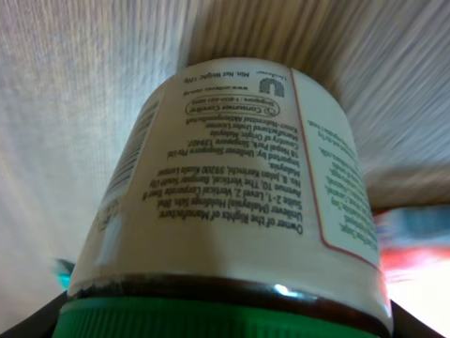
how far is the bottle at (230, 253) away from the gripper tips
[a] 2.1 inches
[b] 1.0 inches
a
